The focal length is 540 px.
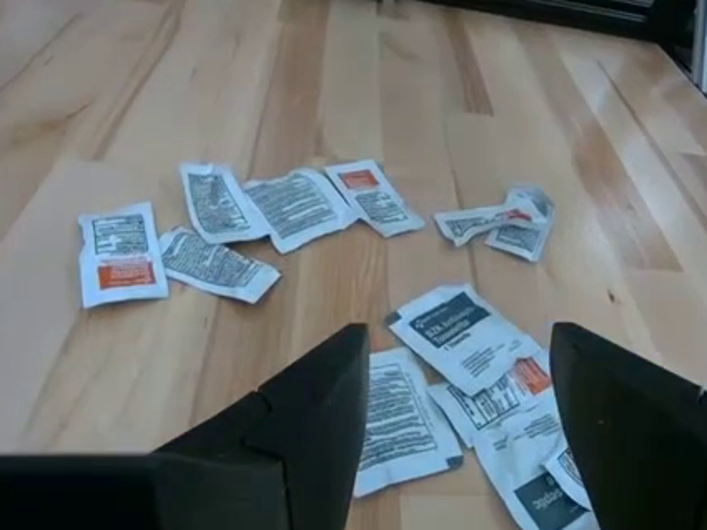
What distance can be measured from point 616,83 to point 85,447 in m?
0.49

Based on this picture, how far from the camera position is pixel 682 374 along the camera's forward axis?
0.801ft

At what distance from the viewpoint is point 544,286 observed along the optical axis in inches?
10.86

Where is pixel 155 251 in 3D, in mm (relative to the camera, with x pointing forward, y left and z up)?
(261, 90, 6)

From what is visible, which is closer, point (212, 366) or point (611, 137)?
point (212, 366)

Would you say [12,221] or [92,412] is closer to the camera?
[92,412]

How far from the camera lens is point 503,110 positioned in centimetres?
40.5

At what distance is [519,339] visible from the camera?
0.808 feet

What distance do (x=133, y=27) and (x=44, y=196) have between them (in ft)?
0.66

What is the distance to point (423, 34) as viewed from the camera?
483 millimetres

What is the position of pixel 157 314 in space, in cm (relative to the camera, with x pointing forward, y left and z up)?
(24.0, 8.2, -2.1)

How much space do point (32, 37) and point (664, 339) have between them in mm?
443

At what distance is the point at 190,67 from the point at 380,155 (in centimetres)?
15.4

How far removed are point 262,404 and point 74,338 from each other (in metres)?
0.18

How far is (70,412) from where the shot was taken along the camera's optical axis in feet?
0.68

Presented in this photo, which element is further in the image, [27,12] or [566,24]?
[566,24]

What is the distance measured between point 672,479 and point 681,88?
0.54m

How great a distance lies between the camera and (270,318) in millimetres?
244

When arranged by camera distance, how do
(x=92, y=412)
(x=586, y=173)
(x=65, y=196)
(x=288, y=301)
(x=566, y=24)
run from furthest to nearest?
1. (x=566, y=24)
2. (x=586, y=173)
3. (x=65, y=196)
4. (x=288, y=301)
5. (x=92, y=412)

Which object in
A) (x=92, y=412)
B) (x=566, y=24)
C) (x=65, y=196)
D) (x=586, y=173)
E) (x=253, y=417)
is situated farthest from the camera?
(x=566, y=24)

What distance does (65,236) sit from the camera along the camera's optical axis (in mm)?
265

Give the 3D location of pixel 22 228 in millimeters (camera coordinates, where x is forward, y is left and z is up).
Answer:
(266, 152, 17)

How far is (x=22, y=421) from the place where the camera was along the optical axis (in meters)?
0.20
